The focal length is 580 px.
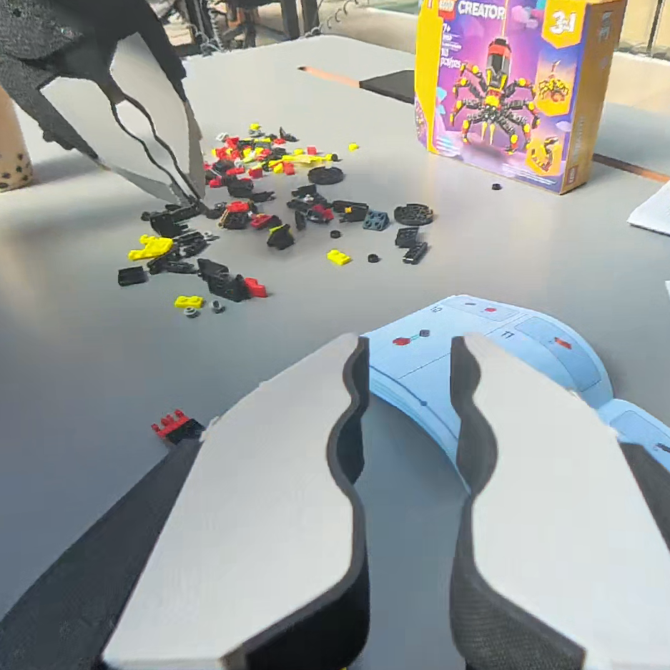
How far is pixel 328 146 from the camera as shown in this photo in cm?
61.2

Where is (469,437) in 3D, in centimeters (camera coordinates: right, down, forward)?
(2.5, 1.9, 9.8)

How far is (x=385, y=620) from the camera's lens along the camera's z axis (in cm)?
20.5

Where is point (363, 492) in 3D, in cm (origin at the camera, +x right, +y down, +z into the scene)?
(1.6, 7.2, 25.4)

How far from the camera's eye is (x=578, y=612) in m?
0.061

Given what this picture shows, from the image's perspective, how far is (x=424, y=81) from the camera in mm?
561

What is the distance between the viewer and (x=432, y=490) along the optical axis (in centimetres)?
25.0

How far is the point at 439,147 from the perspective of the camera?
22.53 inches

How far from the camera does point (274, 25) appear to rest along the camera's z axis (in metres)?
4.429

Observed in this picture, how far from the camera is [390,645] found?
0.645 ft

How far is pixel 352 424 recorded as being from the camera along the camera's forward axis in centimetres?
10.0
